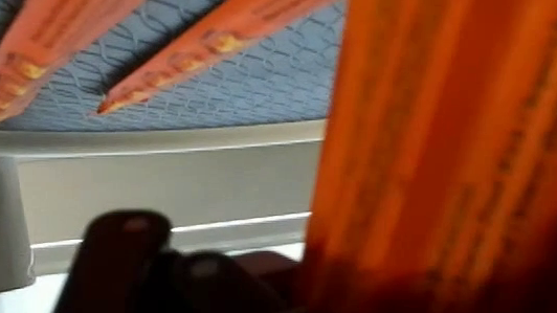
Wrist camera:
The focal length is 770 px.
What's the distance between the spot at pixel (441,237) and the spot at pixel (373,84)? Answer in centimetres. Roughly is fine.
2 cm.
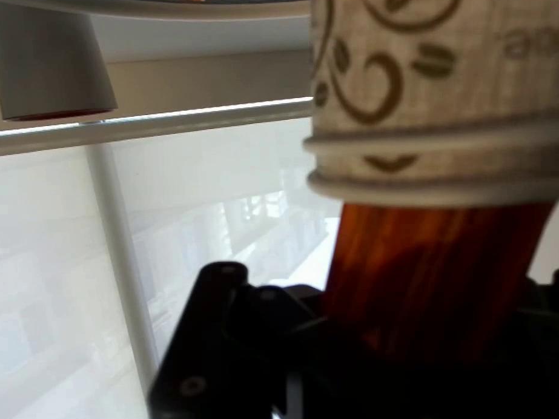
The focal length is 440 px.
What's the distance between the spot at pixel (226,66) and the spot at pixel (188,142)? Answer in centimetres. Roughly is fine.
19 cm.
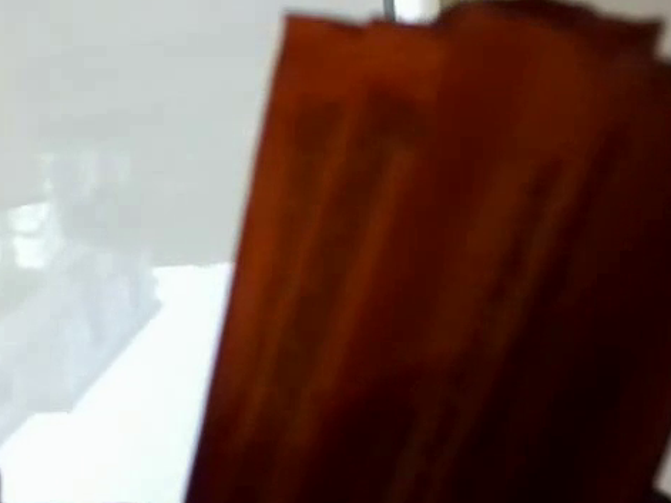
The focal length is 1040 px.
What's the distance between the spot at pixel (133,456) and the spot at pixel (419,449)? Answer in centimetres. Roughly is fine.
117 cm.
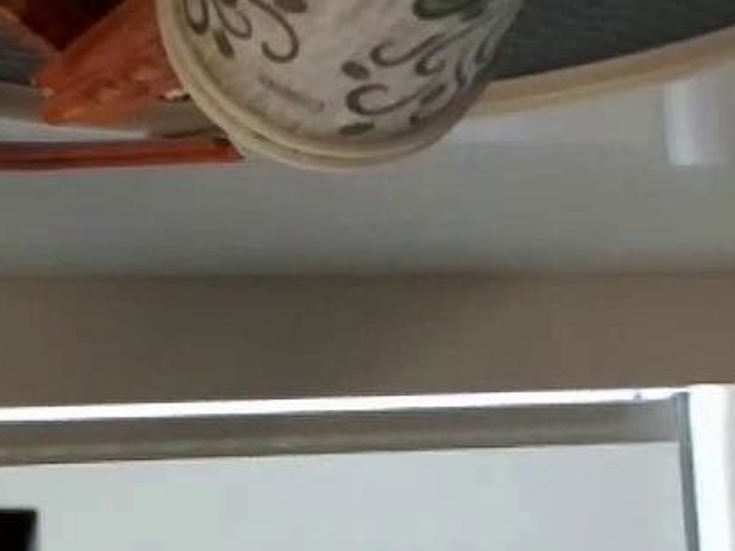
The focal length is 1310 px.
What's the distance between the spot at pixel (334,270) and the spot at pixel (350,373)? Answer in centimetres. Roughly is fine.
10 cm.
